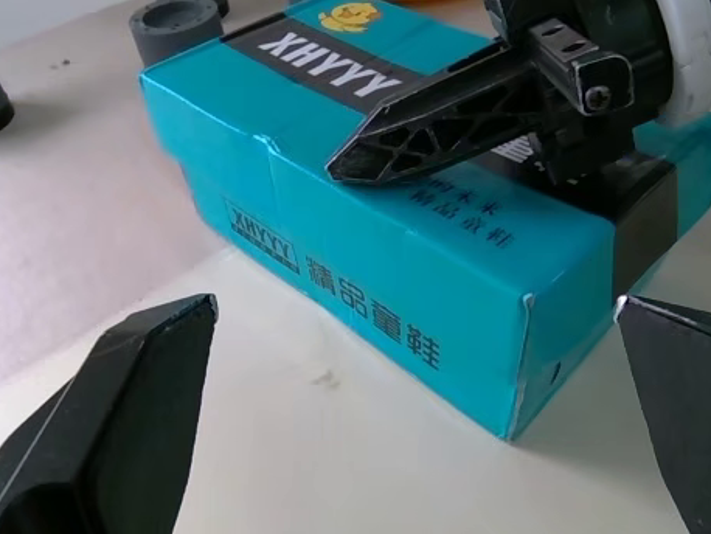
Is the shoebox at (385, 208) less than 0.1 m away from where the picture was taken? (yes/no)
no
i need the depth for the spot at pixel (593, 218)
0.184 m
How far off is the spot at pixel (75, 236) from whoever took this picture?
0.310 m
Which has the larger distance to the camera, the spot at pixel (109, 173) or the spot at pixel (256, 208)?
the spot at pixel (109, 173)
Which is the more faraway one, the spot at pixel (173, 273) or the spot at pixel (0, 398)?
the spot at pixel (173, 273)
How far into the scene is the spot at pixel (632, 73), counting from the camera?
0.168 m
